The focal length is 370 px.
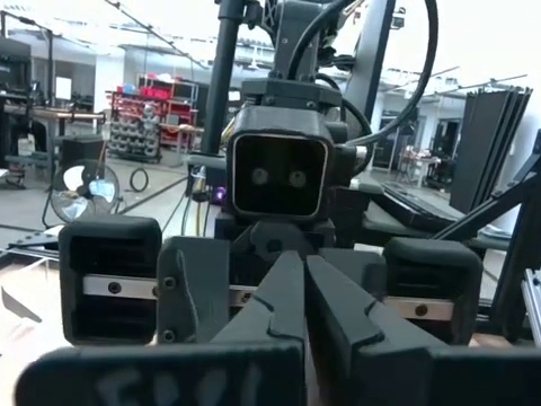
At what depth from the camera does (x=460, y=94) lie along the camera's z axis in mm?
4430

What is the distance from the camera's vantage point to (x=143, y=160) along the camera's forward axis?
476.4cm

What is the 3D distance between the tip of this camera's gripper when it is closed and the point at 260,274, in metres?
0.066

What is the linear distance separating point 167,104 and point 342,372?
5045 millimetres

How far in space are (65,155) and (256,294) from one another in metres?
3.783

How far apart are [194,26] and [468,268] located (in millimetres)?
5128

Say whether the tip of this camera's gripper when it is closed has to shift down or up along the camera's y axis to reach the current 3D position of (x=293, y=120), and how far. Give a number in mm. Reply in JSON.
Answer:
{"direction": "up", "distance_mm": 59}

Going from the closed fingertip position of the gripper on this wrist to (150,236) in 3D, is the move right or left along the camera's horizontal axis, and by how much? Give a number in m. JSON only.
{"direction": "left", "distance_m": 0.064}

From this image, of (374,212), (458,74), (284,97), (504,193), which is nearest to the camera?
(284,97)

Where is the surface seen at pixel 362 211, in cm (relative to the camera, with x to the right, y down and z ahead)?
(21.0, 2.0, 83.5)

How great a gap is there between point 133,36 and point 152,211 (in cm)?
265.8

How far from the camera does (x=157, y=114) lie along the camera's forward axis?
4726 mm

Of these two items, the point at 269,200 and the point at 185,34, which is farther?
the point at 185,34

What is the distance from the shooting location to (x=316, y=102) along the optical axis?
22.4cm

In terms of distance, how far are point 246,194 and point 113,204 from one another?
120.94 inches

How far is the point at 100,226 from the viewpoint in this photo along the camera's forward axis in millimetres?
158

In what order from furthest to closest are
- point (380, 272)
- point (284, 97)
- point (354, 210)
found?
point (354, 210)
point (284, 97)
point (380, 272)

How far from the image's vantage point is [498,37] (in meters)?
4.065

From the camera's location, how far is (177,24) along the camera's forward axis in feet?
15.153

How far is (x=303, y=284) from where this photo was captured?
0.276 feet

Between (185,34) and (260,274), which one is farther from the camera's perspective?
(185,34)

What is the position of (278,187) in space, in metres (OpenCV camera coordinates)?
(0.004, -0.007, 0.174)

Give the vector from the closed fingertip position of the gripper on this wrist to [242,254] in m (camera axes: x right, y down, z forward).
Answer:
(-0.024, 0.004, 0.064)

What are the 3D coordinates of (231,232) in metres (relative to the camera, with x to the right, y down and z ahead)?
(-0.019, 0.015, 0.181)

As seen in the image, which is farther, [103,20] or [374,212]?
[103,20]

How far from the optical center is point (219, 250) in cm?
14.8

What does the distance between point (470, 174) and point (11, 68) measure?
462.2 cm
